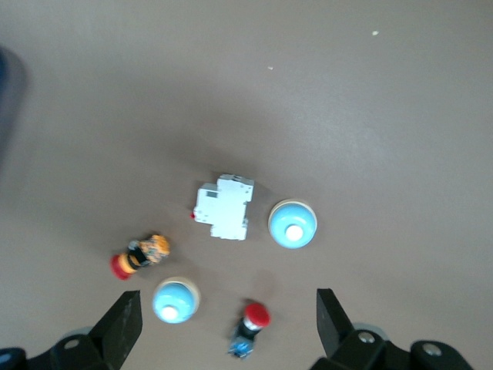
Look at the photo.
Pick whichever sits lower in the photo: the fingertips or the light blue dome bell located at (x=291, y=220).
the fingertips

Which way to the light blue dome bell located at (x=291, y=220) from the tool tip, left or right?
right

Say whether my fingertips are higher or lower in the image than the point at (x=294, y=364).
higher

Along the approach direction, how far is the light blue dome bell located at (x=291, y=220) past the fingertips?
211 millimeters

